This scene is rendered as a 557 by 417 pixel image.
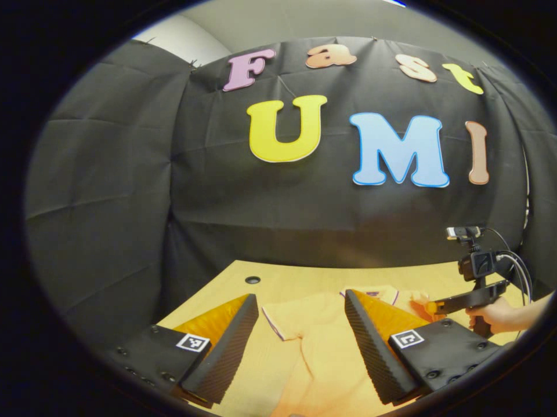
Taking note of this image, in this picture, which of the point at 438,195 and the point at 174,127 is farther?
the point at 174,127

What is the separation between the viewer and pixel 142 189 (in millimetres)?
768

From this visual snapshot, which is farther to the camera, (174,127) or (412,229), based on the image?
(174,127)

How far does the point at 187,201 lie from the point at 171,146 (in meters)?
0.405

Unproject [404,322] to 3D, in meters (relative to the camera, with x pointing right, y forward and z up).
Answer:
(0.073, 0.071, -0.078)

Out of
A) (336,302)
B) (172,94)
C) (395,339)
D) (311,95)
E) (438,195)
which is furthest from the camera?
(172,94)

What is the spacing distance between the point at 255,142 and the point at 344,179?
0.415m

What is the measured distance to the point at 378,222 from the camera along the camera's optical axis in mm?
638

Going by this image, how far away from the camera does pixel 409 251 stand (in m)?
0.613

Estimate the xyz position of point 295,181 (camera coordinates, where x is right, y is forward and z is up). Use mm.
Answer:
(66, 719, 121)

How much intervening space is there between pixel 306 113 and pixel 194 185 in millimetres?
646

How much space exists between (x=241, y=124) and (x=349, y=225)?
0.694m

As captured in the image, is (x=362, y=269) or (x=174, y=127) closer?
(x=362, y=269)

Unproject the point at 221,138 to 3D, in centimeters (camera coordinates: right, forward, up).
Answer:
(-28.2, 80.7, 38.2)

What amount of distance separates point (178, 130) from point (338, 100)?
34.41 inches

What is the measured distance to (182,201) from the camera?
0.888m

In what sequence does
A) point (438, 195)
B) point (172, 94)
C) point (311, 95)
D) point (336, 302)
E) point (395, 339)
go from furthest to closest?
1. point (172, 94)
2. point (311, 95)
3. point (438, 195)
4. point (336, 302)
5. point (395, 339)

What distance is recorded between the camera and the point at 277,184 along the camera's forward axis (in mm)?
740

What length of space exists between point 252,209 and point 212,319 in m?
0.692

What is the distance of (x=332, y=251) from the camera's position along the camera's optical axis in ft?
2.301

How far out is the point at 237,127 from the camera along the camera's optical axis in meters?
0.784

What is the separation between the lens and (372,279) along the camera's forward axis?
0.575 meters

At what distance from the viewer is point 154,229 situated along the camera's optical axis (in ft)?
2.733
